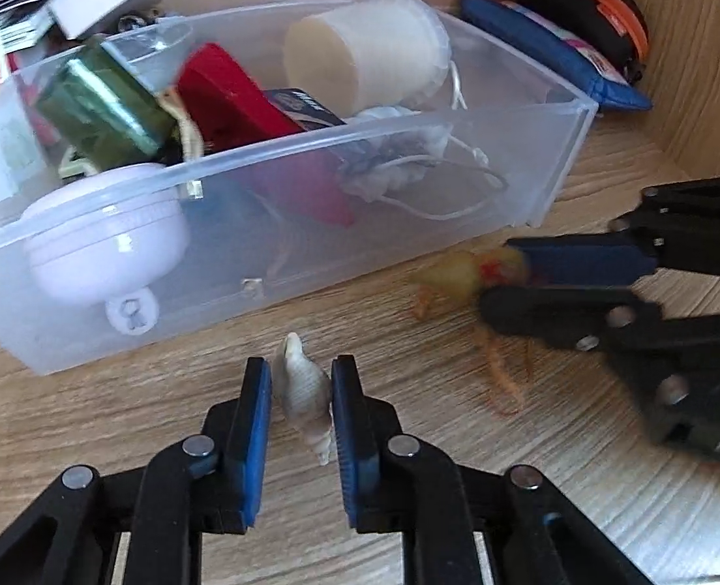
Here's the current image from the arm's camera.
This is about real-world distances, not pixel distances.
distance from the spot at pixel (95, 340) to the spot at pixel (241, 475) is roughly 87 millimeters
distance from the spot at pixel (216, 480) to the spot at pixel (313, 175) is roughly 82 millimeters
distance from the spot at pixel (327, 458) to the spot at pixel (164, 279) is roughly 77 millimeters
